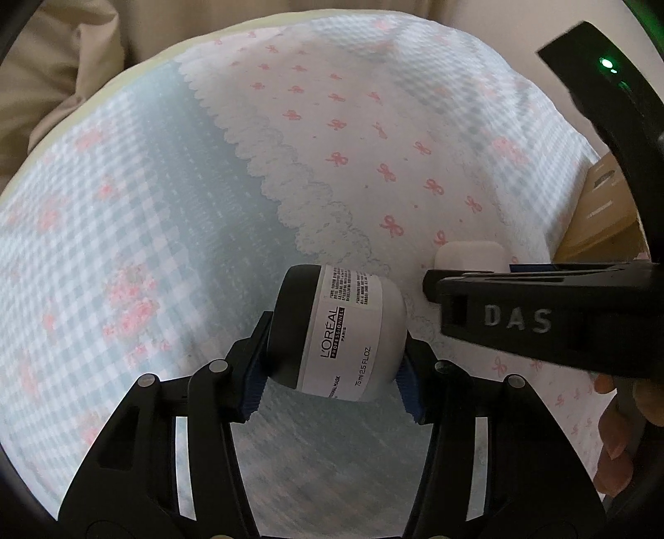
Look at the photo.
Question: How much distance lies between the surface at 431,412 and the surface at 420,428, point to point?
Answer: Straight line: 2.8in.

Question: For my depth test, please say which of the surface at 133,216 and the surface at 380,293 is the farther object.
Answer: Looks like the surface at 133,216.

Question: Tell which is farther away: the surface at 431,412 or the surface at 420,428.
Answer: Farther: the surface at 420,428

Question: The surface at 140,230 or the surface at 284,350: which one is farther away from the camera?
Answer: I'd go with the surface at 140,230.

